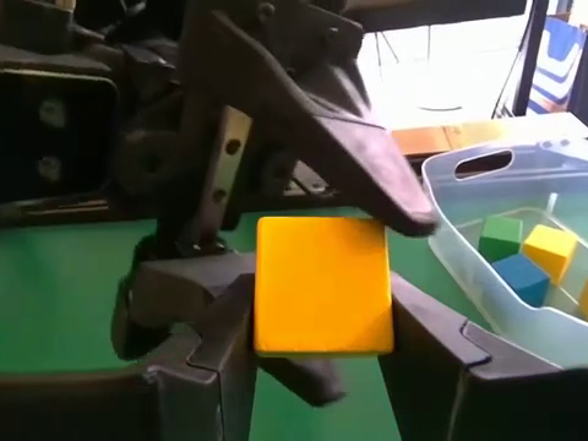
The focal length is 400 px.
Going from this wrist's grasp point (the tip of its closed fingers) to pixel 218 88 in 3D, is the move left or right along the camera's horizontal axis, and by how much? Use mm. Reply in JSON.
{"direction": "left", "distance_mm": 27}

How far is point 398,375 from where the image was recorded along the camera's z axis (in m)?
0.08

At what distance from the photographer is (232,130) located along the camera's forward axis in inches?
5.22

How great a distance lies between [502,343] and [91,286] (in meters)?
0.41

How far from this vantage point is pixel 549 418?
0.141ft

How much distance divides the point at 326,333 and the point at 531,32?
2.48 metres

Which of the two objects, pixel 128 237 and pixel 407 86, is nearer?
pixel 128 237

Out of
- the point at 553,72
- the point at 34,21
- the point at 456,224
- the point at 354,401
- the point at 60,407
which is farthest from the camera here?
the point at 553,72

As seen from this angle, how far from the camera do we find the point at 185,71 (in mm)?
107

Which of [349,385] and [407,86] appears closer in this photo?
[349,385]

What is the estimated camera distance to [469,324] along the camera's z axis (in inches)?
2.92

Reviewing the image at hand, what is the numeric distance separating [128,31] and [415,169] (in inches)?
13.60

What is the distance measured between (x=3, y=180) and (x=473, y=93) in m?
2.41

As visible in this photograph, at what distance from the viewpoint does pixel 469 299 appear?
12.38 inches

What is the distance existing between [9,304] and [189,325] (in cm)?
42.4

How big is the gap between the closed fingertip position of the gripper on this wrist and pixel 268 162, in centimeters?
6.4

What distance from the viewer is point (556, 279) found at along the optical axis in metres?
0.29

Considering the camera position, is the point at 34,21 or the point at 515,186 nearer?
the point at 34,21

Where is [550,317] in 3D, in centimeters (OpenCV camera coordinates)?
(14.7, 5.6, 23.0)

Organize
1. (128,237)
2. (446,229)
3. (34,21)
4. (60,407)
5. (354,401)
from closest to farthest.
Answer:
1. (60,407)
2. (34,21)
3. (354,401)
4. (446,229)
5. (128,237)

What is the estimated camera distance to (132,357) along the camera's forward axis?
15.9 centimetres

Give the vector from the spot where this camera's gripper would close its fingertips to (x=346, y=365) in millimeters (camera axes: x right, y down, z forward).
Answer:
(30, 85, 174)

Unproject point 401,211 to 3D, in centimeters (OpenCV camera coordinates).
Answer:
(2.2, -0.2, 8.1)

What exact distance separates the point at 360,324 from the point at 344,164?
3.3cm

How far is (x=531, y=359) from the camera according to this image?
0.06 meters

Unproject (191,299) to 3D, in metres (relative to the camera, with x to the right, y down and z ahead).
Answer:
(-0.034, 0.026, 0.130)

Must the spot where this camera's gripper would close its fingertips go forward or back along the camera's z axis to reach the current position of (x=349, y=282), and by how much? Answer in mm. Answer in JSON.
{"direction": "back", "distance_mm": 28}
